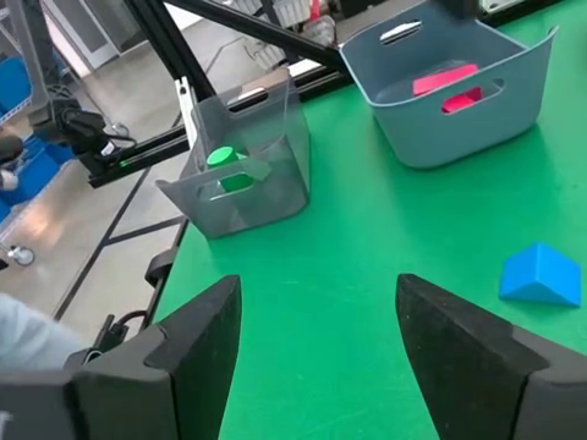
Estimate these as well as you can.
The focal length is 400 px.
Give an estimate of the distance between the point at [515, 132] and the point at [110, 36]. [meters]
around 5.471m
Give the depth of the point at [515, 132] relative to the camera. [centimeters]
around 33.0cm
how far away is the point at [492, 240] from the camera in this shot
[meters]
around 0.276m
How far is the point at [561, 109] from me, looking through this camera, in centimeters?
around 33.8cm
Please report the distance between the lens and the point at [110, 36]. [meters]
around 4.725m
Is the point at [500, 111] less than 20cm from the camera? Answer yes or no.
no
